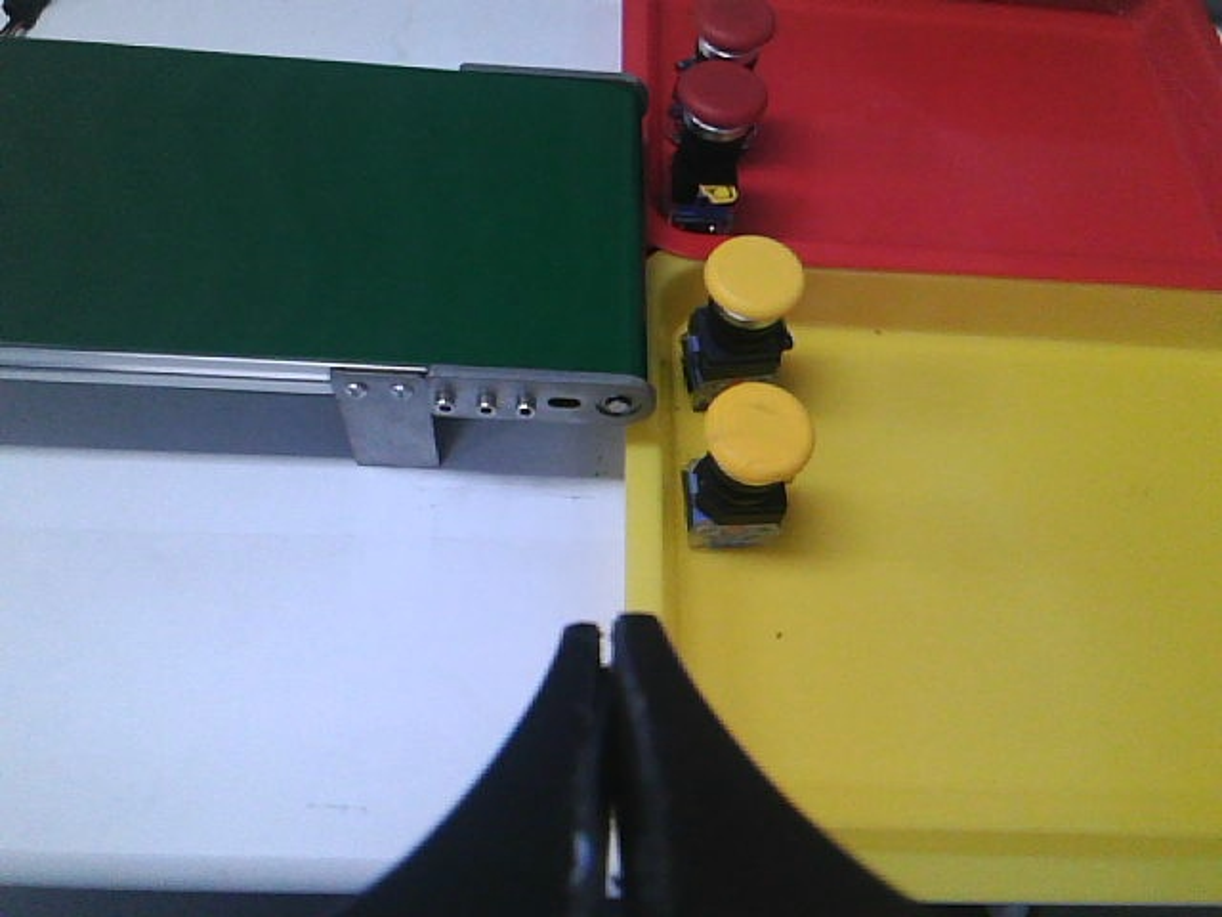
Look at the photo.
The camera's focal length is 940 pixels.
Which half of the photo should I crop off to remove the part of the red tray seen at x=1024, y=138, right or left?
Right
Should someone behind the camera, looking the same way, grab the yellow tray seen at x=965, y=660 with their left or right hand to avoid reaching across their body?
Right
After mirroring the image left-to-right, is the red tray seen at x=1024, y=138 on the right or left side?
Left
